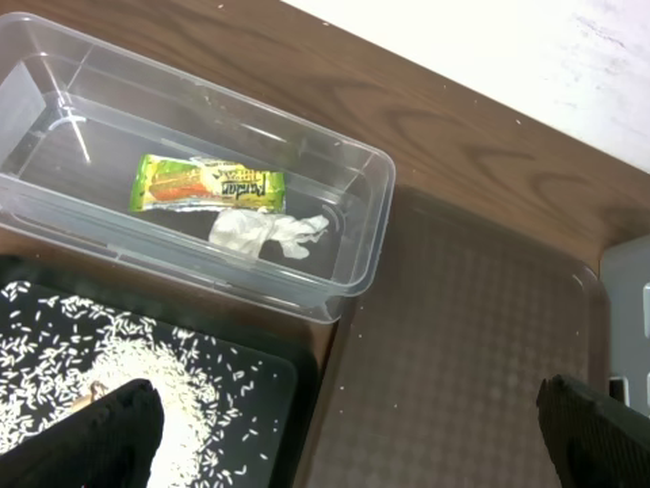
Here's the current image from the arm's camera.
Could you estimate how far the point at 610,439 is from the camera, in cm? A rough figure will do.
Around 7cm.
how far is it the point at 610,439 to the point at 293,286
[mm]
Around 291mm.
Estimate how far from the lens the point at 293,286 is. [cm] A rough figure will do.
It's about 35cm away.
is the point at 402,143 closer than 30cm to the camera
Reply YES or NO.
NO.
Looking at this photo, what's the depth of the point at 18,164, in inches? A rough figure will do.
Its depth is about 16in.
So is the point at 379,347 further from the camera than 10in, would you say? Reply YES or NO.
YES.
